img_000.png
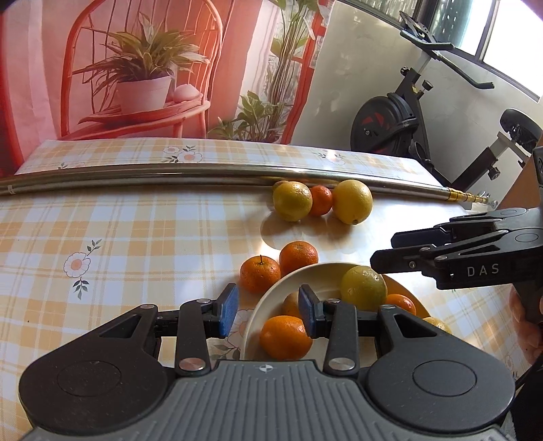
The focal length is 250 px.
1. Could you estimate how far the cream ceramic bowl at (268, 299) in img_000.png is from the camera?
0.195 metres
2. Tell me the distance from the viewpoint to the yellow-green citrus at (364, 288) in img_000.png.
0.202 metres
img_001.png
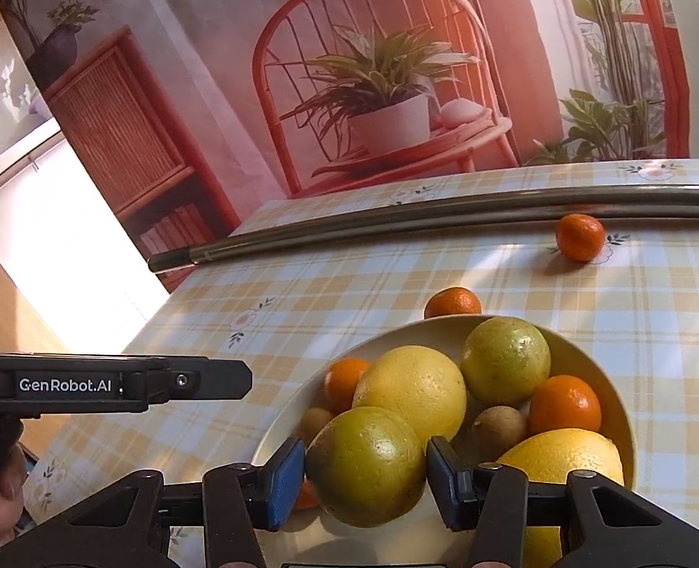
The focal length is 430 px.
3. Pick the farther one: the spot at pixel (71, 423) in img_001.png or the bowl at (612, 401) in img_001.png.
the spot at pixel (71, 423) in img_001.png
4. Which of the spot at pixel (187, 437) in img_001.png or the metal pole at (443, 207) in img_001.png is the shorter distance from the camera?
the spot at pixel (187, 437) in img_001.png
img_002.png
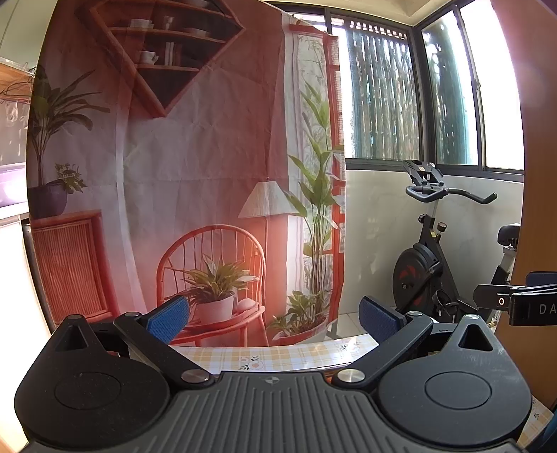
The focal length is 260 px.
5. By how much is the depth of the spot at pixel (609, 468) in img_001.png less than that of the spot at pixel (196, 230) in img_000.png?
0.140 metres
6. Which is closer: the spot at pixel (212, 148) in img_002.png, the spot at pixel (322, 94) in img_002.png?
the spot at pixel (212, 148) in img_002.png
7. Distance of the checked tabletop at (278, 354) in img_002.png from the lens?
0.655 metres
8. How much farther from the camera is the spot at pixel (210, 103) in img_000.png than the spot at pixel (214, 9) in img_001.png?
0.092 metres
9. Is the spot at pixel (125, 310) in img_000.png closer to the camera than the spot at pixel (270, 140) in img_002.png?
yep
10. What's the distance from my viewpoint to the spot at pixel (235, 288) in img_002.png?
0.881 metres
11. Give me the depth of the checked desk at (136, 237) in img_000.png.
0.238 metres
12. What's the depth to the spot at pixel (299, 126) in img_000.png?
1.419 metres
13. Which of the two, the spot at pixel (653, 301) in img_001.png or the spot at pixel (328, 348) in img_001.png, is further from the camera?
the spot at pixel (328, 348) in img_001.png
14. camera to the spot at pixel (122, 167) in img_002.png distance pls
0.593 metres
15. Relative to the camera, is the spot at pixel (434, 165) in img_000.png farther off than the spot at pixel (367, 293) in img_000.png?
yep
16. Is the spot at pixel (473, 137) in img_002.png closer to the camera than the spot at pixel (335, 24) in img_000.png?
nope
